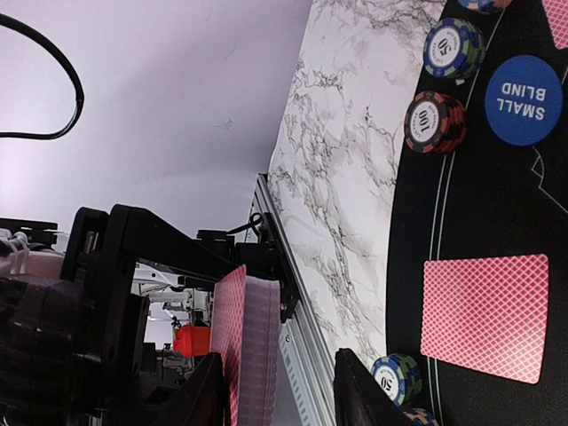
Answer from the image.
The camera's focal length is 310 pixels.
Input: Camera distance of the spot at x=124, y=121?
Output: 20.2 inches
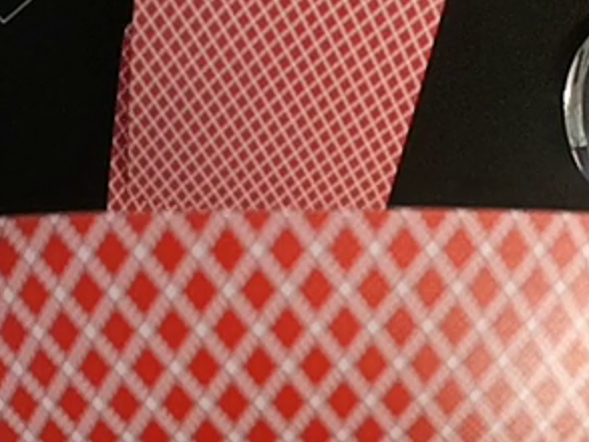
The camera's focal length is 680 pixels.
Input: Camera distance of the spot at x=63, y=145?
Output: 6.4 inches
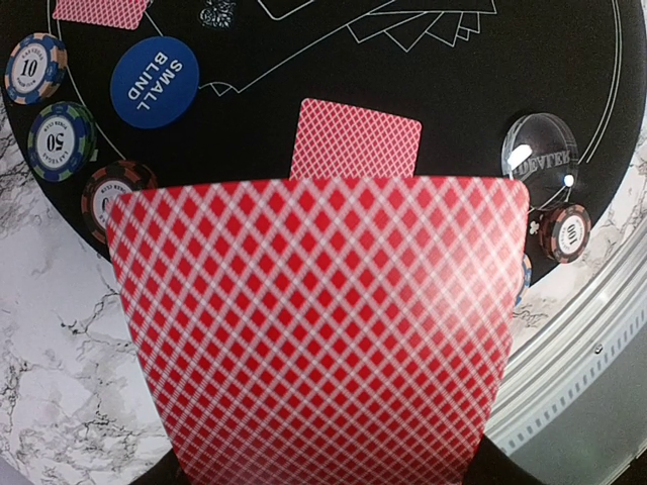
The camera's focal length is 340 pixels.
Input: Camera distance of the spot at x=346, y=150?
Output: 6.5 inches
